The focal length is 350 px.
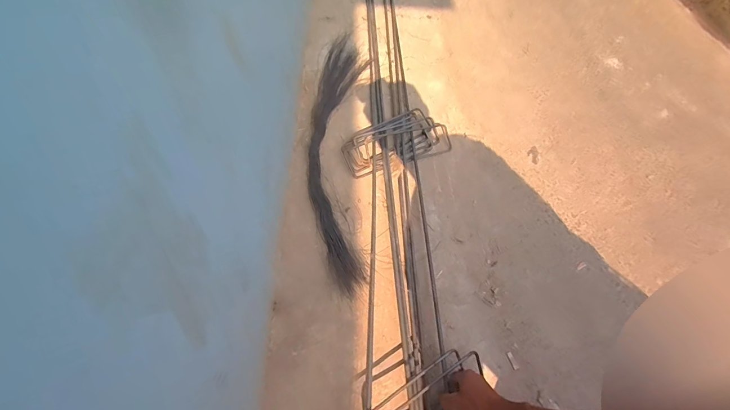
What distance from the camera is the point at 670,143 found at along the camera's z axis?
103.2 centimetres

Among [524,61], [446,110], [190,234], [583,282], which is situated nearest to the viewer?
[190,234]

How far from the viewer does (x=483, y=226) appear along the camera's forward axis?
2.783ft

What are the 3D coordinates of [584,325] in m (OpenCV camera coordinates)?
(0.442, 0.243, 0.712)

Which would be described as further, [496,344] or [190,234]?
[496,344]

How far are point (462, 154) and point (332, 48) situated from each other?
22.91 inches

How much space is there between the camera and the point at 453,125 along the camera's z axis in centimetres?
105.2

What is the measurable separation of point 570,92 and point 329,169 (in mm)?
836

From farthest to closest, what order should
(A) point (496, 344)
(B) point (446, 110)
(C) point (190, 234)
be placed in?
(B) point (446, 110)
(A) point (496, 344)
(C) point (190, 234)

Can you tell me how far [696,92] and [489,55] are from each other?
0.677 m

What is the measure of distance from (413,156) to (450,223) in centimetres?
21.2

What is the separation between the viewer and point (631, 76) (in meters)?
1.184

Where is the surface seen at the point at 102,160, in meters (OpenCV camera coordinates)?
(-0.339, -0.058, 0.457)

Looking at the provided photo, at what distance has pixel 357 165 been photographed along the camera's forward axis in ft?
3.025

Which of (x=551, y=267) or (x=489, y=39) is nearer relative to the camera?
(x=551, y=267)

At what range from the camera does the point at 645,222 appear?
882mm

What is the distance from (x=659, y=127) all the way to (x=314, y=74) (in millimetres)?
1057

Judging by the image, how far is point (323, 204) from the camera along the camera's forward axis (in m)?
0.823

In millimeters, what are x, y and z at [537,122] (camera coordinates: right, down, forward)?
(515, -247, 1061)

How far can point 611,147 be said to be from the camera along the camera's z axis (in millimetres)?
1020

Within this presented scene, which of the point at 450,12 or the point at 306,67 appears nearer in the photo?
the point at 306,67

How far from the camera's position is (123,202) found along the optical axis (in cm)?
46.7

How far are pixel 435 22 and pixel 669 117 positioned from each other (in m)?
0.848
